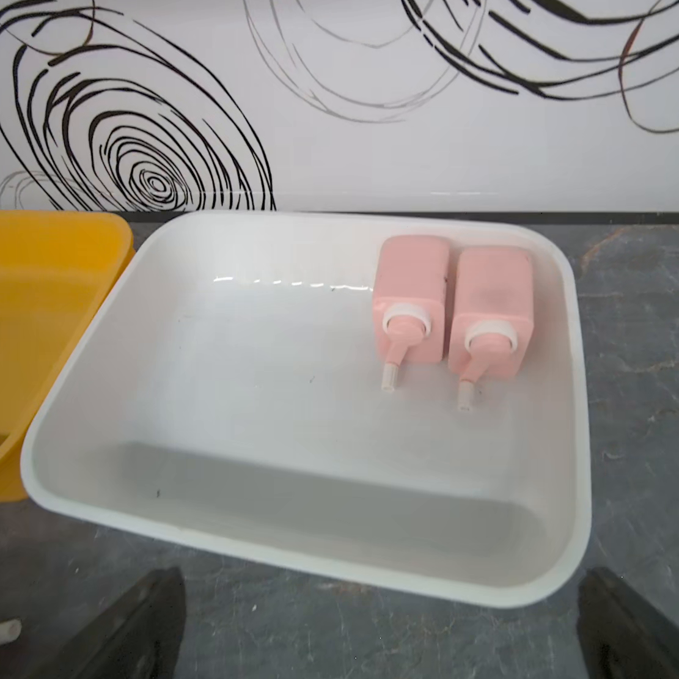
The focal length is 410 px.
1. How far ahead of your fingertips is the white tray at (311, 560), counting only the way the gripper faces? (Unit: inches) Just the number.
3
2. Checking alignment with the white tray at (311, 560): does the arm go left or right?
left
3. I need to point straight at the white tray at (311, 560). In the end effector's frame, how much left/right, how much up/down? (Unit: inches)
left: 1, down: 4
